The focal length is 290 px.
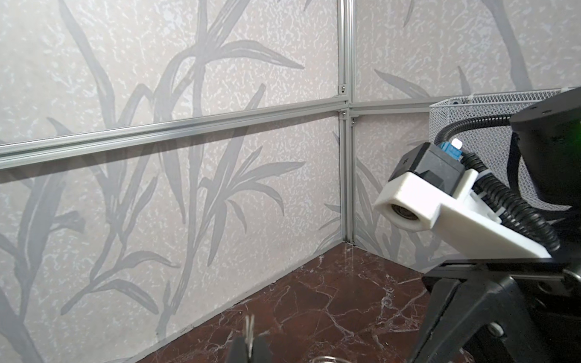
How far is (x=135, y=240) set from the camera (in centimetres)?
50.8

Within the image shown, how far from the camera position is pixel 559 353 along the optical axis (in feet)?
0.566

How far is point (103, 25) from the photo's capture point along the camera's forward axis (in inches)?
16.98

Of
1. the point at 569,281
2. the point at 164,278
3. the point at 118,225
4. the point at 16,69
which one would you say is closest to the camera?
the point at 569,281

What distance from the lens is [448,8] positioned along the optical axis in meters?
0.656

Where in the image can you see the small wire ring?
(250,328)

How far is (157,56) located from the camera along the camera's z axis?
496mm

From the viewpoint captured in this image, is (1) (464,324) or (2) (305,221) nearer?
(1) (464,324)

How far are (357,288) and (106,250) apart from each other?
0.539m

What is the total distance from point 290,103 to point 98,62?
1.418ft

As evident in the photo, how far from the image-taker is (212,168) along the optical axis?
60.7 cm

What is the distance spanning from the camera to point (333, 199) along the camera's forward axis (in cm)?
90.7

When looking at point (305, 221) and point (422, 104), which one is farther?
point (305, 221)

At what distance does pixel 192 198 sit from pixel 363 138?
0.510m

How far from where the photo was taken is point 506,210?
196mm

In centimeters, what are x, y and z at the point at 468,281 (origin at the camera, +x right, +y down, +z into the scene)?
(10.9, 5.9, 19.6)

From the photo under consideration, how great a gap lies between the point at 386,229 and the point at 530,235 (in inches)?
27.55

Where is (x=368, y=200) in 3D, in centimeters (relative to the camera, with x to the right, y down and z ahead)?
(22.2, 5.5, 88.9)
